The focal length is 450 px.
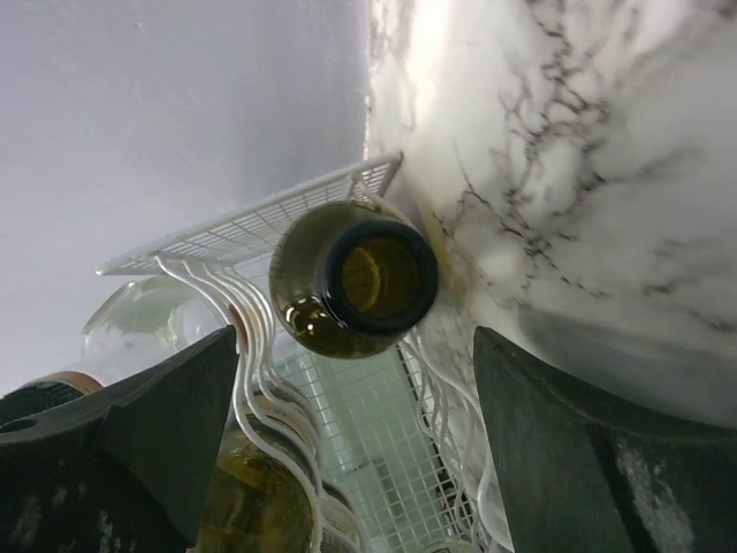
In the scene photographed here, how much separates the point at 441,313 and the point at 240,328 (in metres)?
0.114

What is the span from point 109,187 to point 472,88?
245 millimetres

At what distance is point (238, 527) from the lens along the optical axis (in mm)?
187

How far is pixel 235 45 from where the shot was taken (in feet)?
0.675

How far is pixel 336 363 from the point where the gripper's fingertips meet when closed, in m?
0.425

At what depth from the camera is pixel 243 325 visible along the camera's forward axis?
256mm

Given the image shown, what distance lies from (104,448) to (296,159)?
0.273 meters

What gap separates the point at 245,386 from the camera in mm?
240

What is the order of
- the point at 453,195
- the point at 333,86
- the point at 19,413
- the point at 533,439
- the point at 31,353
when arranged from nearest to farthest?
the point at 533,439 → the point at 19,413 → the point at 453,195 → the point at 333,86 → the point at 31,353

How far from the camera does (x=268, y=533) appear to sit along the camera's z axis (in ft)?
0.631

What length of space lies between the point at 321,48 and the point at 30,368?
1.836ft

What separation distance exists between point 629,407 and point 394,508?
0.561 m

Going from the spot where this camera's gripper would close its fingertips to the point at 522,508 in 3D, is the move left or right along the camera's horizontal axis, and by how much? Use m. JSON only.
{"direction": "right", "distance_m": 0.041}

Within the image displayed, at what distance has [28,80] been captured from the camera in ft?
0.606

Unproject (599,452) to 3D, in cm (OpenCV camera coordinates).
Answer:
(3.5, 2.6, 6.9)

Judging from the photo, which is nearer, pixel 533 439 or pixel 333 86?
pixel 533 439

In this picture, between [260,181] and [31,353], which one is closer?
[260,181]

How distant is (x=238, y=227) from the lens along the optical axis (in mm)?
227

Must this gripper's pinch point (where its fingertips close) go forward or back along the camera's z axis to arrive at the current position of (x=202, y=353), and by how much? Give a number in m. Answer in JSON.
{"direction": "back", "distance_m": 0.031}

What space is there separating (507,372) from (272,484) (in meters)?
0.141

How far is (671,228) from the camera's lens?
0.230 feet

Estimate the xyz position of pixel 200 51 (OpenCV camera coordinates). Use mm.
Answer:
(-77, -103, 202)

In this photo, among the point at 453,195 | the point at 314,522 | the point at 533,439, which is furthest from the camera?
the point at 314,522

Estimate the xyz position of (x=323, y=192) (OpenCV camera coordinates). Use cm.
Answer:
(-2.4, -4.3, 22.2)

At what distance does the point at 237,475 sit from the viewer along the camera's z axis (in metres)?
0.202

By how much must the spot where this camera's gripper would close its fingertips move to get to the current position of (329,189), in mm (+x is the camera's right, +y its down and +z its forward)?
(-15, -64, 73)

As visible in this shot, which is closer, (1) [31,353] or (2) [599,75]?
(2) [599,75]
